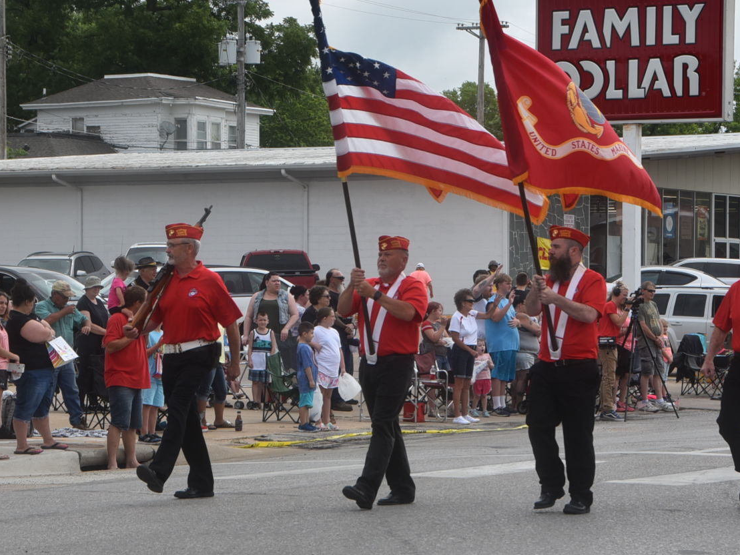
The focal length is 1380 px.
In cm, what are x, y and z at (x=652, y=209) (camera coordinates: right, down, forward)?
(237, -57, 1155)

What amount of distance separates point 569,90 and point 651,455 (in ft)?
12.4

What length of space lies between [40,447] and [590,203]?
21.4m

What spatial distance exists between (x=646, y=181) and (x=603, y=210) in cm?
1409

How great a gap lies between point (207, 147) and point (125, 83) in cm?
495

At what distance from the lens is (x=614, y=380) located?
62.8 ft

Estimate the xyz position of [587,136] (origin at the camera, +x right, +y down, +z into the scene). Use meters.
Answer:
(1.83, -1.18, 11.54)

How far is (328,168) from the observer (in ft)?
113

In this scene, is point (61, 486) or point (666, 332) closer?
point (61, 486)

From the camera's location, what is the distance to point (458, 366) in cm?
1828

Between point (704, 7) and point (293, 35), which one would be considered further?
point (293, 35)

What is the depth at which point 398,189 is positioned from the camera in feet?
113

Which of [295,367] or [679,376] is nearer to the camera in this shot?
[295,367]

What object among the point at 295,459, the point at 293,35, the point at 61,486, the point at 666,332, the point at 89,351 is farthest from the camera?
the point at 293,35

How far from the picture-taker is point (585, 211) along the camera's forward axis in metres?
35.1

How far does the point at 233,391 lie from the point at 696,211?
2467cm

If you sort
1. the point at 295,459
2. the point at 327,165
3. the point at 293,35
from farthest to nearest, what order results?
the point at 293,35
the point at 327,165
the point at 295,459

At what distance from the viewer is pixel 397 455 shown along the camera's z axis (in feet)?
31.3

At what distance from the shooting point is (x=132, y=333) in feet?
35.2

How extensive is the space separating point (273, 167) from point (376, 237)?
319cm

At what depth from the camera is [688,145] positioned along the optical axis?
37540 mm

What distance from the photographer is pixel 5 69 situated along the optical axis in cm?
5015

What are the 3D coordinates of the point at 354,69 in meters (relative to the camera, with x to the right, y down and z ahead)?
(-0.12, -1.69, 11.13)
